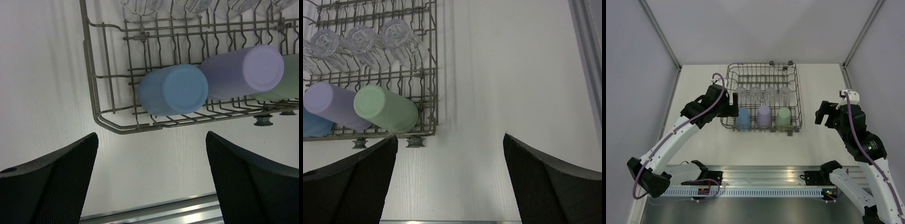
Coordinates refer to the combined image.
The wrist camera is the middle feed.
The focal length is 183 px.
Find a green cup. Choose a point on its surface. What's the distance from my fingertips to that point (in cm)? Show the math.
Where the fingertips would meet: at (449, 137), depth ≈ 14.9 cm
Green cup: at (385, 108), depth ≈ 30.3 cm
Ahead = object depth - fingertip depth = 30.3 - 14.9 = 15.4 cm
Right of the fingertips ≈ -10.9 cm
Down from the fingertips ≈ -2.7 cm
Distance = √(ahead² + right² + down²) = √(15.4² + (-10.9)² + (-2.7)²) = 19.1 cm
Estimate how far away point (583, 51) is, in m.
0.415
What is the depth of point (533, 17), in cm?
44.7
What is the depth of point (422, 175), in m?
0.405
